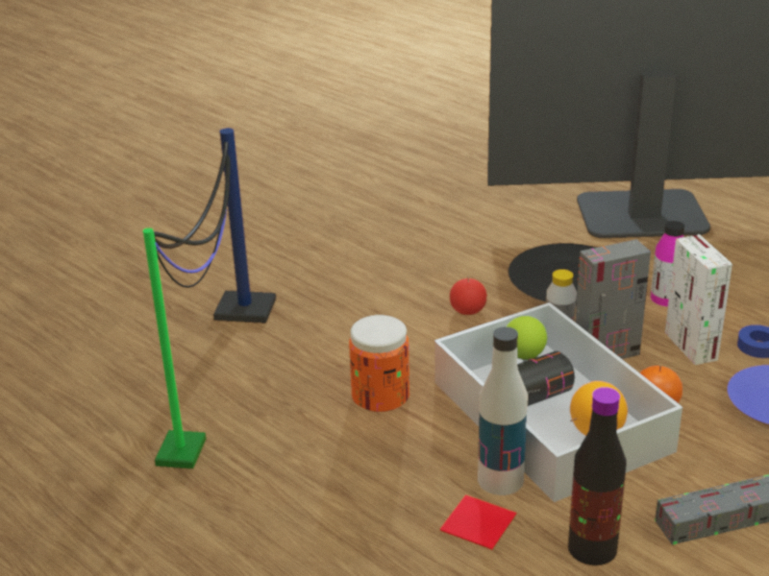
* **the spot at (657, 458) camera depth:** 1.6 m.
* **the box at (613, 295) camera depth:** 1.7 m.
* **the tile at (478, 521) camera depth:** 1.5 m.
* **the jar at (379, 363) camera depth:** 1.6 m.
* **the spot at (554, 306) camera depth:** 1.7 m.
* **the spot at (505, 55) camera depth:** 2.0 m.
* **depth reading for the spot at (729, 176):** 2.1 m.
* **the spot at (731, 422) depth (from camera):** 1.6 m.
